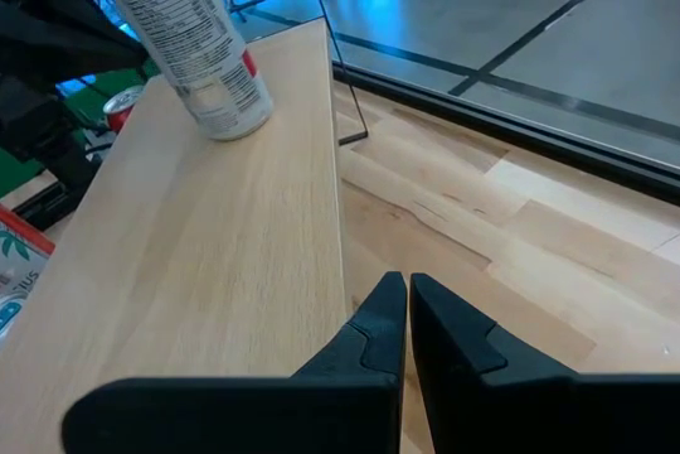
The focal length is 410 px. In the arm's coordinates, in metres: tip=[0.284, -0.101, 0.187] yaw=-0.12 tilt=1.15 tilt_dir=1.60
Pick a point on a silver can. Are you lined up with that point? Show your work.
Silver can: pixel (9, 262)
Spot straight below the gripper: (445, 364)
Gap right in the picture ≈ -0.334 m
Gap up in the picture ≈ 0.134 m
Picture right, in the arm's axes = (cos(yaw), sin(yaw)) = (cos(-0.12), sin(-0.12)) = (0.993, -0.120)
Picture up, in the arm's axes = (-sin(yaw), cos(yaw)) = (0.120, 0.993)
Move = gap right × picture right + gap up × picture up = -0.334 × (0.993, -0.120) + 0.134 × (0.120, 0.993) = (-0.316, 0.173) m
Goal = tip + move = (0.284, -0.101) + (-0.316, 0.173) = (-0.032, 0.072) m
Distance to move = √((-0.316)² + 0.173²) = 0.360 m
Lined up (within 0.02 m)? 0.360 ≥ 0.02, so no
